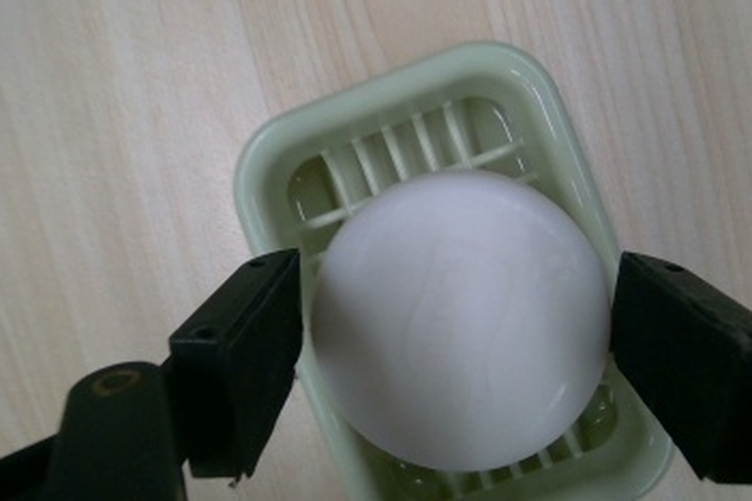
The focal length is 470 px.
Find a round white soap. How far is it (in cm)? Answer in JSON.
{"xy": [459, 313], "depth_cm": 9.1}
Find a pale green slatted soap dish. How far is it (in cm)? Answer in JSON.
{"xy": [463, 110], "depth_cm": 13.0}
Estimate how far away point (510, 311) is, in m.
0.09
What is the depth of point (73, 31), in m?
0.15
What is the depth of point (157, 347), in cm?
15.2
